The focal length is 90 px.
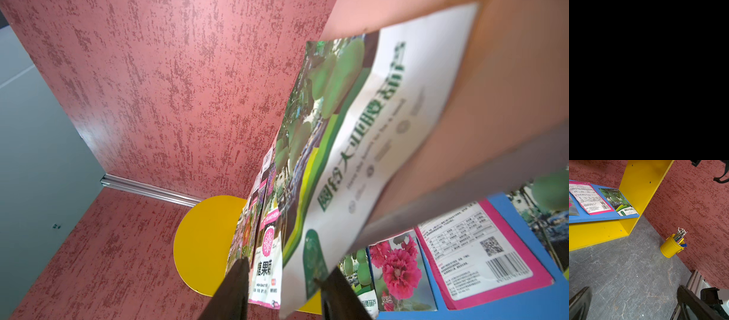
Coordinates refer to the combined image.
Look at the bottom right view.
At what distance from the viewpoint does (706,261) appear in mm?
661

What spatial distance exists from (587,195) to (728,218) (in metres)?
0.690

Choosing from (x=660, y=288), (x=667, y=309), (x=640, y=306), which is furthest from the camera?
(x=660, y=288)

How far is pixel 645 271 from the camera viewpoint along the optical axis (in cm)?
43.2

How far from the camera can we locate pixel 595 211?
26.6 cm

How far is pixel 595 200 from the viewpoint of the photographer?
0.296 m

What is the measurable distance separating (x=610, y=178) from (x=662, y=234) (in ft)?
1.776

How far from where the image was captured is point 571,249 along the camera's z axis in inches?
11.07

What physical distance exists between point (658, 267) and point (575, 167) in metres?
0.625

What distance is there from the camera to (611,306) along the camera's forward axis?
0.885 feet

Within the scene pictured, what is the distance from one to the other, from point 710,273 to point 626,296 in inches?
23.24

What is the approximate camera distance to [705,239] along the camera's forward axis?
0.634 meters

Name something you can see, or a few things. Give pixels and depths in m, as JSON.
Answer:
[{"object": "yellow pencil cup", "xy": [670, 247], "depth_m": 0.557}]

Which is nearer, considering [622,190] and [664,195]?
[622,190]

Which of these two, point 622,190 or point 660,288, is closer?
point 660,288

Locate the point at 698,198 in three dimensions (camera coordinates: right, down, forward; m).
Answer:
(0.293, -0.235, 0.603)

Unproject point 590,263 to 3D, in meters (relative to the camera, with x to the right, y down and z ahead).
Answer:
(-0.215, 0.081, 0.301)

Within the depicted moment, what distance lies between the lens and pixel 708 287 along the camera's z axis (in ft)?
2.159
